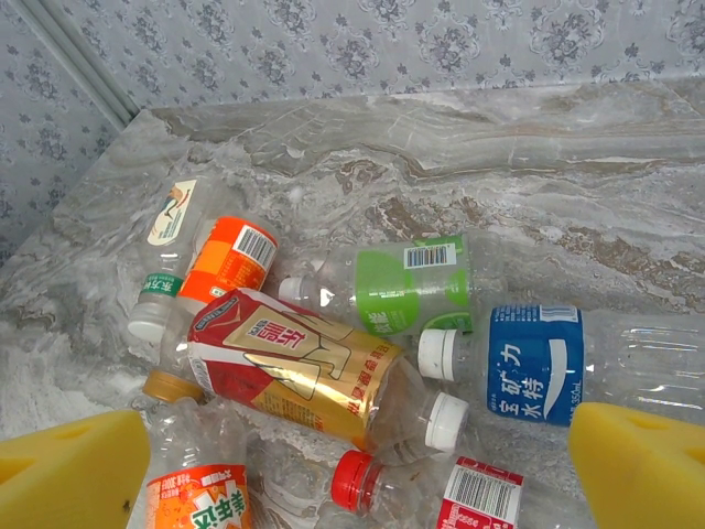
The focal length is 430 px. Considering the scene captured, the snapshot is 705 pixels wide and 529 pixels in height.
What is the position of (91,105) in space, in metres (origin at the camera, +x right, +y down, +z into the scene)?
(-0.416, -0.254, 0.677)

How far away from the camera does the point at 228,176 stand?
0.502 metres

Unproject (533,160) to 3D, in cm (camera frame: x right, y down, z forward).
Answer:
(16.0, -9.3, 38.2)

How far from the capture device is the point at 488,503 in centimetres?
19.0

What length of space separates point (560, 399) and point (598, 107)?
0.308 metres

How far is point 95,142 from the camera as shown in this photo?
0.689 metres

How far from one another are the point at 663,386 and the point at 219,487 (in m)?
0.239

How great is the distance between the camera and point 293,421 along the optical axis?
259 mm

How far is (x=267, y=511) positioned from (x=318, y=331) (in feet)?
0.396

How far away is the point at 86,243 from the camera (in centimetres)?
50.6

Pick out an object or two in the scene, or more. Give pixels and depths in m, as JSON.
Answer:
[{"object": "red-and-gold labelled bottle", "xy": [297, 369], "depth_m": 0.247}]

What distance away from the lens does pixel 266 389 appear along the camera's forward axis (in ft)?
0.844

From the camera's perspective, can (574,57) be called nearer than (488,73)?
Yes

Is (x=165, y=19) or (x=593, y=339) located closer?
(x=593, y=339)

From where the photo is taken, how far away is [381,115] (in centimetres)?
48.7

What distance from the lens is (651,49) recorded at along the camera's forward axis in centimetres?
40.2

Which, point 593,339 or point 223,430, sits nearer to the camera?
point 593,339

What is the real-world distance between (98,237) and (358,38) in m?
0.382
